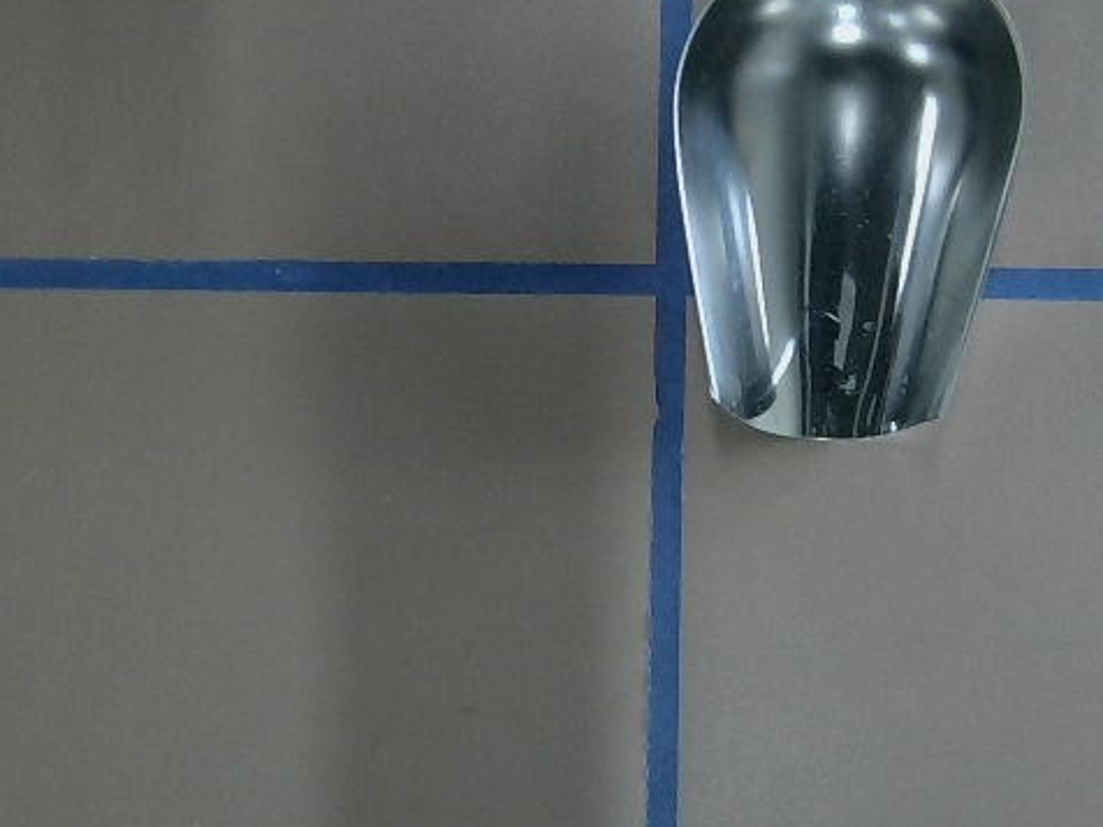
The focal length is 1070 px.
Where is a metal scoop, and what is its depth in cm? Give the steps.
Pixel: (849, 82)
Edge pixels: (675, 110), (1020, 110)
Apparent span = 1020 - 675 = 345 px
Physical span ~ 9.6 cm
Depth = focal length * physical span / apparent span = 1070 * 9.6 / 345 = 29.8 cm
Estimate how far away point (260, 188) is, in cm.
34.6
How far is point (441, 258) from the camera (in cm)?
34.4
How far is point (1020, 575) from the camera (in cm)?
33.6
